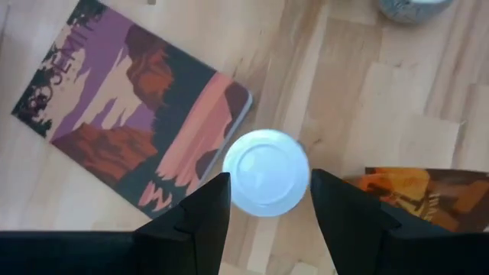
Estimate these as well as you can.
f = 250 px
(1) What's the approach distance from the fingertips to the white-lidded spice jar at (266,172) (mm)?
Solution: Roughly 18 millimetres
